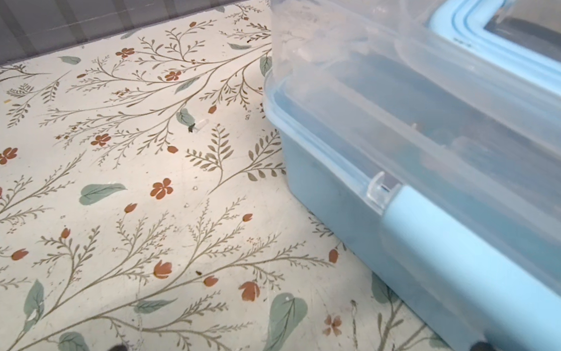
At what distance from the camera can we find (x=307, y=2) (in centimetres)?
13.4

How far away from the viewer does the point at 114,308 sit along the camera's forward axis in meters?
0.20

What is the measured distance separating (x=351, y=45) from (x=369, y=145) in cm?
3.7

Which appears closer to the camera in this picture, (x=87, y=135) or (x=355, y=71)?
(x=355, y=71)

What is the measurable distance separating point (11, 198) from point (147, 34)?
0.21 m

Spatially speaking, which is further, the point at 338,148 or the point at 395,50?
the point at 338,148

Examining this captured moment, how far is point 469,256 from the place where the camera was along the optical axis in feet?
0.30

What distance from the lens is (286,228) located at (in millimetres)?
218

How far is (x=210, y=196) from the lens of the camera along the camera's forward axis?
24.1cm

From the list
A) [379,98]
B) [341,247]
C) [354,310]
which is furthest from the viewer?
[341,247]

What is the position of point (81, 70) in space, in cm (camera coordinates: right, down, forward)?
(-20.1, -10.0, 35.5)

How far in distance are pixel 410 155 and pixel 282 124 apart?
0.07 m

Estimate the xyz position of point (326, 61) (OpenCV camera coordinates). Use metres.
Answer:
(0.020, -0.044, 0.139)

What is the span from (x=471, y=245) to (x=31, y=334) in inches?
8.81

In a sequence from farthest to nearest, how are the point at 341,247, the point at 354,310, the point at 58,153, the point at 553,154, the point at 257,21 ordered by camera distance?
the point at 257,21 → the point at 58,153 → the point at 341,247 → the point at 354,310 → the point at 553,154

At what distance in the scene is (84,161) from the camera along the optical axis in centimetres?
27.4

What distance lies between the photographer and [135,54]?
365 millimetres

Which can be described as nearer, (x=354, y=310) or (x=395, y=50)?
(x=395, y=50)

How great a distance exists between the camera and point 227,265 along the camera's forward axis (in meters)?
0.21

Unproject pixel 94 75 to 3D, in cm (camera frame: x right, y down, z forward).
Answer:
(-18.5, -9.4, 34.8)

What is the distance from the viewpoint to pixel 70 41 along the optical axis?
0.43 m

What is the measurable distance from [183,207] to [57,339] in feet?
0.31

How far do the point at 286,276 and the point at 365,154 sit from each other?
0.303ft
